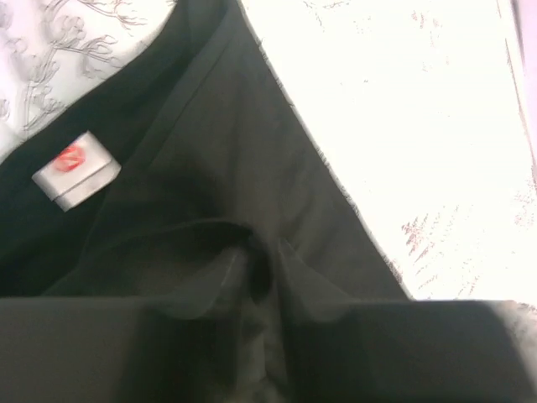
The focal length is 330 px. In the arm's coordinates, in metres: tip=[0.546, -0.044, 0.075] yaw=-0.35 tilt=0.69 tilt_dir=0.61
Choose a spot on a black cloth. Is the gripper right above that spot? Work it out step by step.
Black cloth: at (172, 252)
Where the gripper would land: (222, 208)
Gap right in the picture: about -0.031 m
Gap up in the picture: about -0.022 m
Picture right, in the arm's axes = (cos(yaw), sin(yaw)) = (cos(-0.35), sin(-0.35)) = (0.939, -0.343)
Picture up, in the arm's axes = (-sin(yaw), cos(yaw)) = (0.343, 0.939)
Move = gap right * picture right + gap up * picture up = -0.031 * (0.939, -0.343) + (-0.022) * (0.343, 0.939) = (-0.037, -0.010) m
New position = tip + move = (0.546, -0.044) + (-0.037, -0.010) = (0.509, -0.054) m
Distance to move = sqrt((-0.037)^2 + (-0.010)^2) = 0.038 m
Lined up (within 0.02 m)? 0.038 >= 0.02, so no
